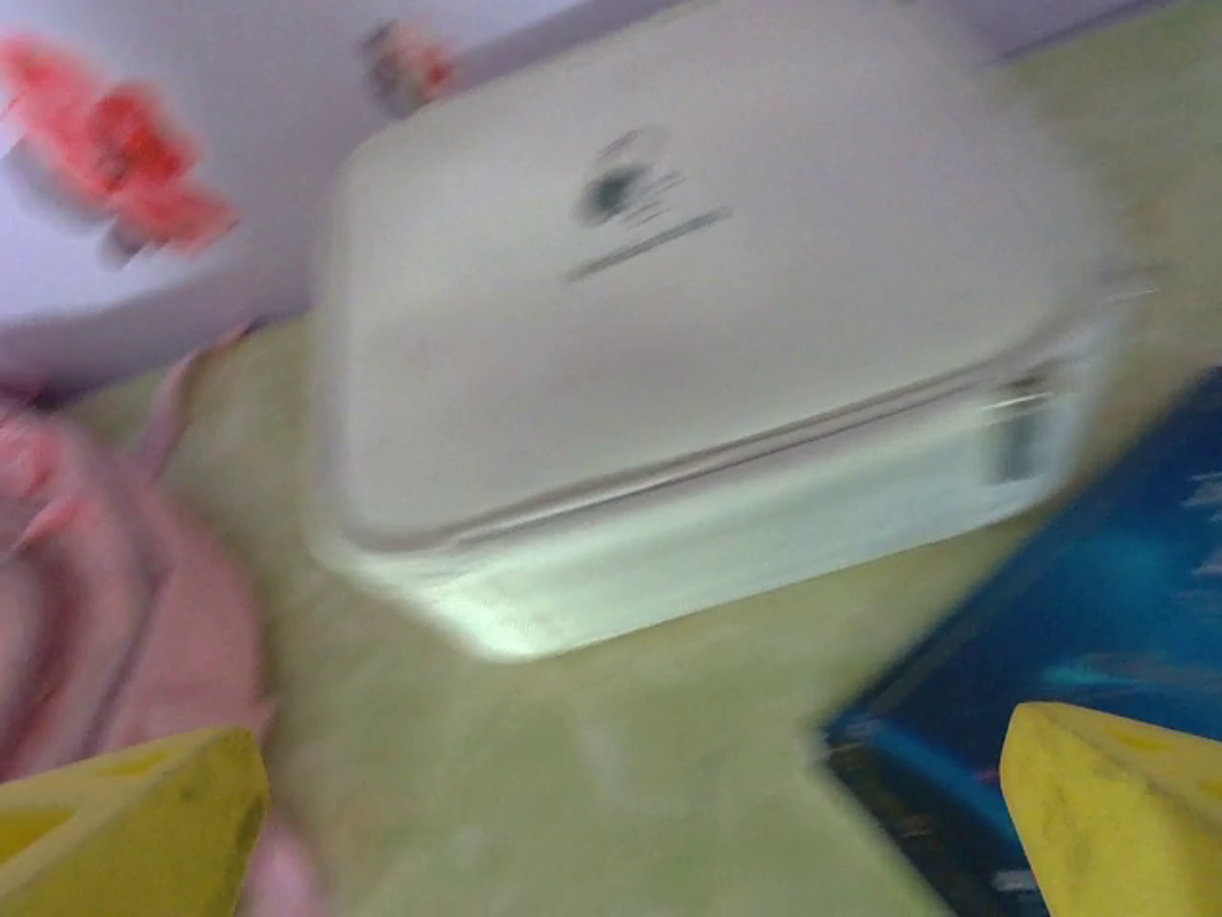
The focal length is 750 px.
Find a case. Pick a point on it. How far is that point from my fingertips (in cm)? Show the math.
Where the fingertips would meet: at (630, 751), depth ≈ 9.3 cm
Case: at (709, 325), depth ≈ 22.5 cm
Forward = object depth - fingertip depth = 22.5 - 9.3 = 13.2 cm
Right of the fingertips ≈ 2.6 cm
Down from the fingertips ≈ -7.7 cm
Total distance = √(forward² + right² + down²) = √(13.2² + 2.6² + (-7.7)²) = 15.5 cm
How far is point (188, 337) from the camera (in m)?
0.455
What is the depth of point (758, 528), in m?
0.230
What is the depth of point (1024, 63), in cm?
37.8
